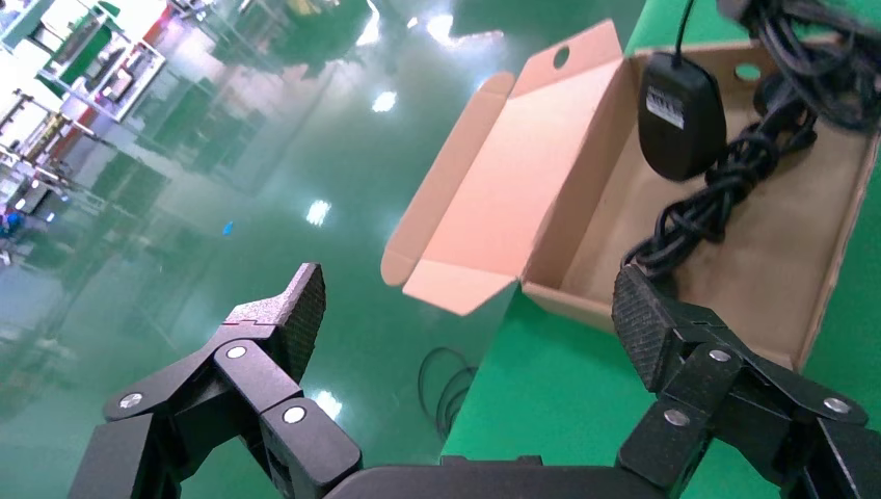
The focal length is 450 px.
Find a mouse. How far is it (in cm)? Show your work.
Position in the image: (682, 104)
Edge pixels: (639, 102), (717, 83)
Apparent size = √((717 − 639)² + (102 − 83)²) = 80 px
True size ≈ 5.0 cm
Distance from the camera = focal length × true size ÷ apparent size = 450 × 5.0 ÷ 80 = 28.1 cm
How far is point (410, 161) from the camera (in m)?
1.942
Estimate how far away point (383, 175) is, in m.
1.998
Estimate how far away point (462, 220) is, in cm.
50.4
